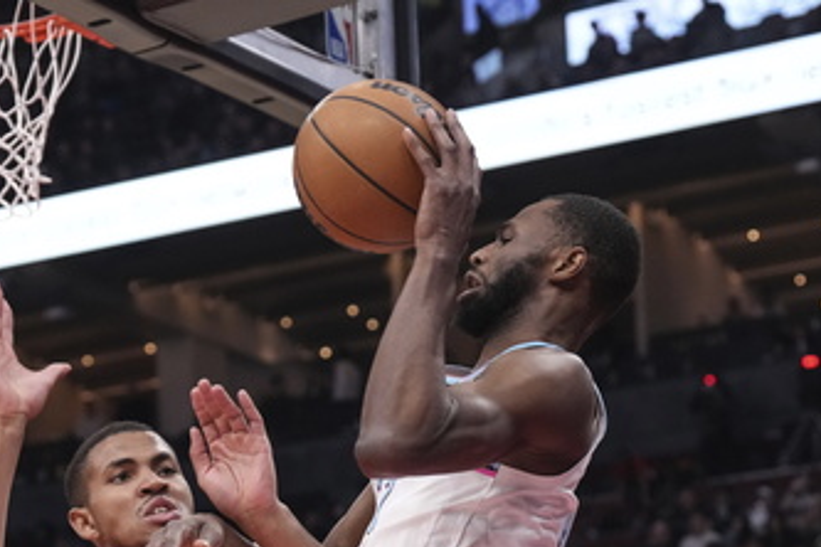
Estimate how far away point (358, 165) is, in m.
3.150
